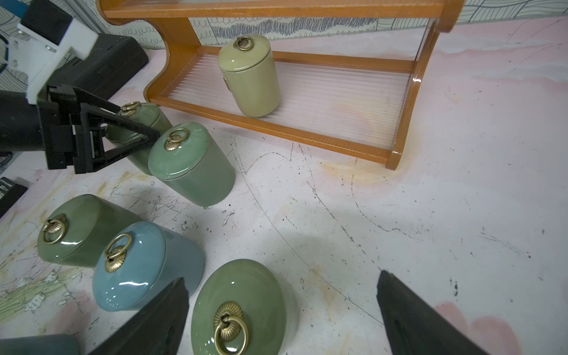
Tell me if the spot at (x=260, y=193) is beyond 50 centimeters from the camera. no
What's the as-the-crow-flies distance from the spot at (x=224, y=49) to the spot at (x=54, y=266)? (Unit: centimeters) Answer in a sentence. The real-world distance between the spot at (x=224, y=49) and the spot at (x=54, y=266) is approximately 39.6 centimeters.
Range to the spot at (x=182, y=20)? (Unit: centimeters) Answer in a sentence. The estimated depth of the spot at (x=182, y=20) from the camera is 43.3 centimeters.
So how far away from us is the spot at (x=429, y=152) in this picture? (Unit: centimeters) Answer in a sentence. From the lens, the spot at (x=429, y=152) is about 26.1 centimeters away.
